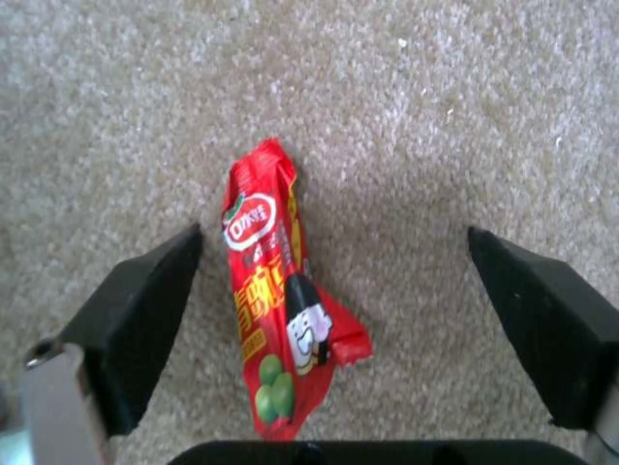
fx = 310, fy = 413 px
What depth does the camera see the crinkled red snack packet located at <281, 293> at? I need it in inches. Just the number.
4.4
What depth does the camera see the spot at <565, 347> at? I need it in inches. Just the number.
3.1
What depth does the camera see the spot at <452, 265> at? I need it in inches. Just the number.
5.3
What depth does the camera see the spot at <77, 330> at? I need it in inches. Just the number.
2.9
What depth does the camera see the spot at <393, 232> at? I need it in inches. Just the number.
5.2
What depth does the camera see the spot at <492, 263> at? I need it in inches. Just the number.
4.3
